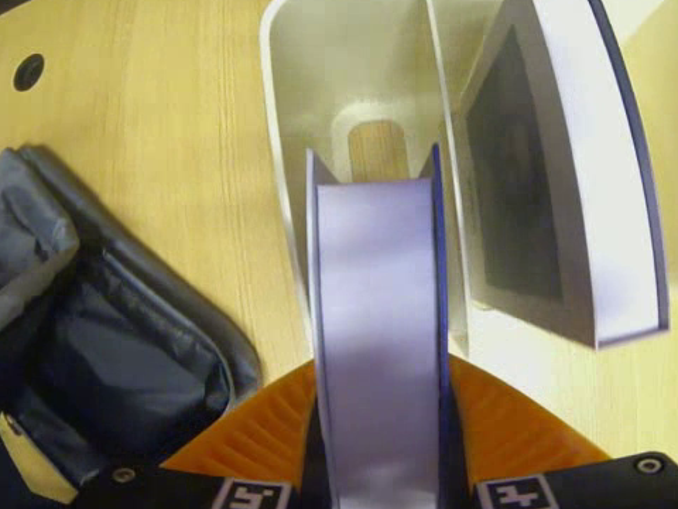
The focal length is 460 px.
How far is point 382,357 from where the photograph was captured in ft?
0.384

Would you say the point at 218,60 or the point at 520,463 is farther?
the point at 218,60

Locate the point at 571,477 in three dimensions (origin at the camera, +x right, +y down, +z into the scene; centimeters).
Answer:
(4.3, 5.1, 7.0)

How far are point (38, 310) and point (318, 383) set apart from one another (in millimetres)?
359

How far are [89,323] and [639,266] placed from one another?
0.425 metres

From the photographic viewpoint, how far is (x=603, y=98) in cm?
12.5

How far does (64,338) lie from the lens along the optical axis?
388 millimetres

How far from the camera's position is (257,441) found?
4.03 inches

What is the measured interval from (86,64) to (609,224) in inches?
21.61

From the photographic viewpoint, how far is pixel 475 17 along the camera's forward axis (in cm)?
23.4

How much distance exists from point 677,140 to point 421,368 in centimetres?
24.4

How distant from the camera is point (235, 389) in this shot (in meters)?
0.354

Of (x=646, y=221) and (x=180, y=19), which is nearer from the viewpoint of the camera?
(x=646, y=221)

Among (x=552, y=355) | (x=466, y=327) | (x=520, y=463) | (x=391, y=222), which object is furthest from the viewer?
(x=552, y=355)

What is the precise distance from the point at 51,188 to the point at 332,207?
39.8 cm

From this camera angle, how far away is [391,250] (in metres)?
0.117

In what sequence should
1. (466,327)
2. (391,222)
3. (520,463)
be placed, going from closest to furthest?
(520,463), (391,222), (466,327)

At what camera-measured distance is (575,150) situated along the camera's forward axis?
0.415 ft

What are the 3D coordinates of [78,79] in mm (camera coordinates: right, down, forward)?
(-315, -216, 435)

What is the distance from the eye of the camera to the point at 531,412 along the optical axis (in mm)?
105

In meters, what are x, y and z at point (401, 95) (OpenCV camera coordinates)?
(0.053, -0.152, 0.360)

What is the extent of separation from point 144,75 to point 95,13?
0.518 ft

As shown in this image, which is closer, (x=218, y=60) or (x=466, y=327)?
(x=466, y=327)
